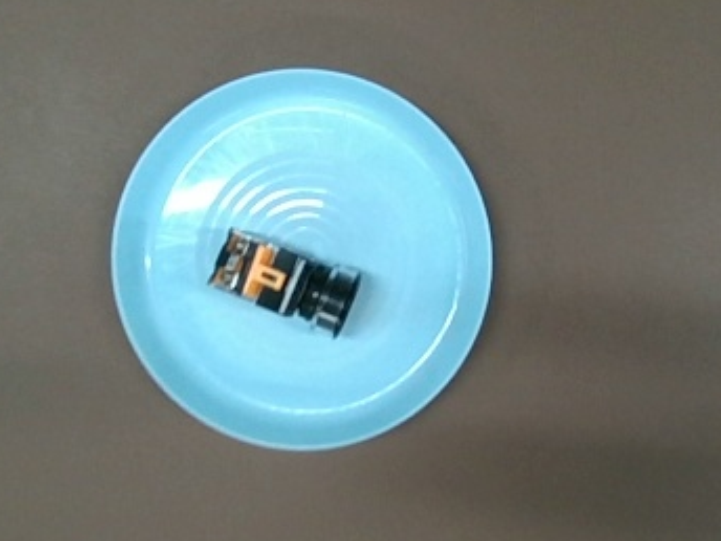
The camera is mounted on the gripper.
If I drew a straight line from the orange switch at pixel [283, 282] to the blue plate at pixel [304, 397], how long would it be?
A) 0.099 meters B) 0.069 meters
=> B)
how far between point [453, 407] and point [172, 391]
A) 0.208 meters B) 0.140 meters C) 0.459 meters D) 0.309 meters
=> B)
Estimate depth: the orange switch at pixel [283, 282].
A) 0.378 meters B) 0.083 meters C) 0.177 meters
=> A)
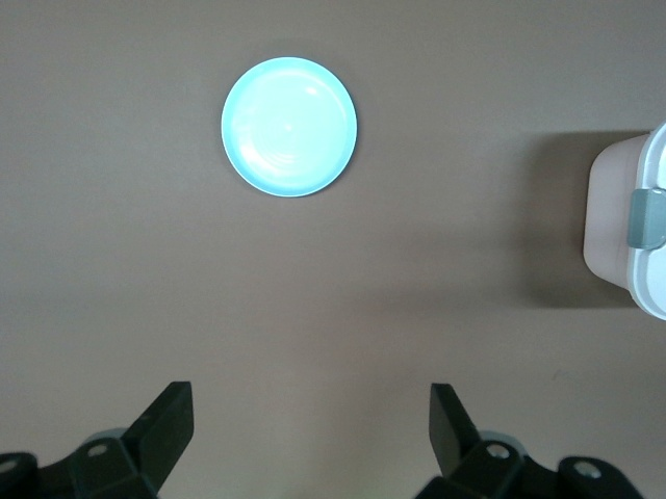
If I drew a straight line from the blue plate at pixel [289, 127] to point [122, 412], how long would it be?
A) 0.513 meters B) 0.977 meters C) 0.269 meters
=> A)
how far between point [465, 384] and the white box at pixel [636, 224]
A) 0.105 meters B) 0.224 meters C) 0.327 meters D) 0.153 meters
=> C)
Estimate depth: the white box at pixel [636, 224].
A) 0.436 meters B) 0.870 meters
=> A)
